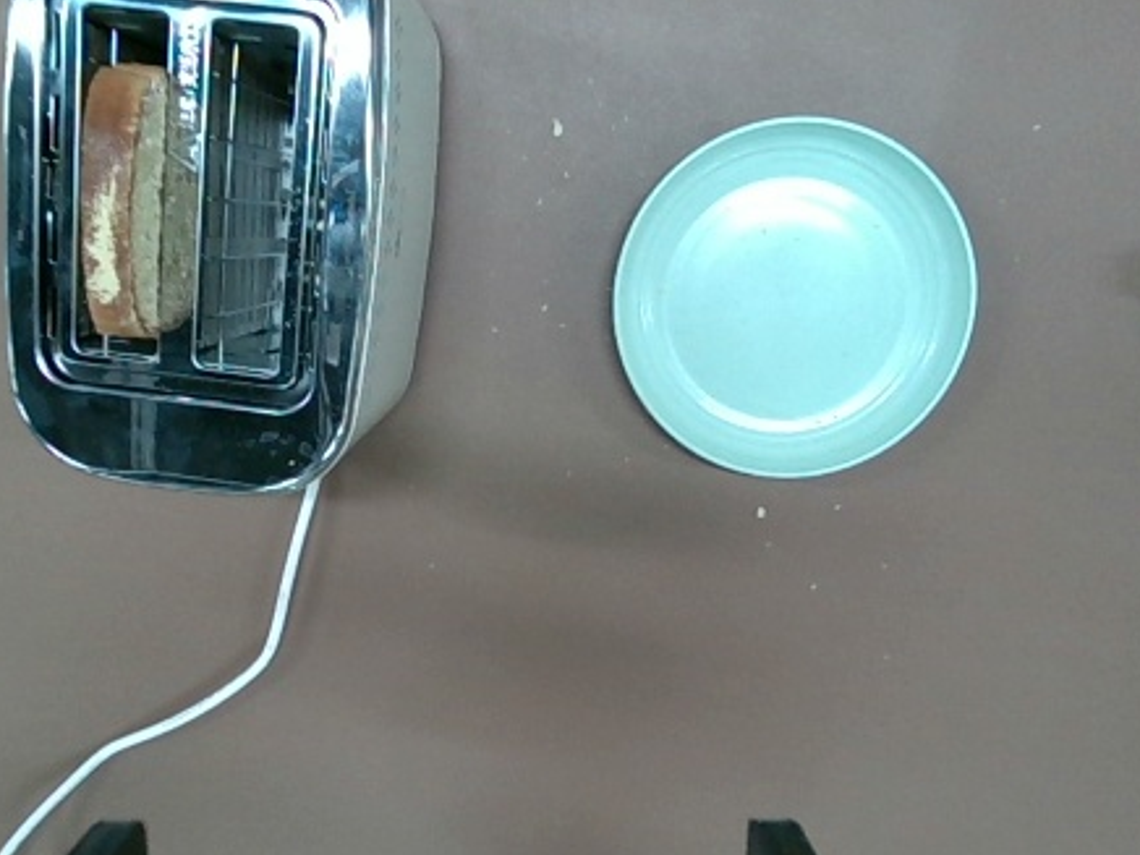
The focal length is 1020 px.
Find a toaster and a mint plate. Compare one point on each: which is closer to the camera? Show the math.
Toaster: pixel (356, 134), depth ≈ 39.8 cm
Mint plate: pixel (796, 291), depth ≈ 57.4 cm
Compare the depths: 39.8 < 57.4
Closer: toaster
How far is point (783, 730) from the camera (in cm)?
64.1
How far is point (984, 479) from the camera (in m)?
0.599
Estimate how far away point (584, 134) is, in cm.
56.8
